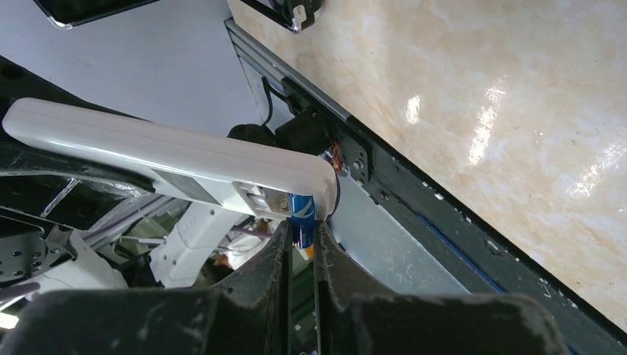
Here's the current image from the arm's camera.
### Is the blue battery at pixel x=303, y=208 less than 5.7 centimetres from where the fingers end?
Yes.

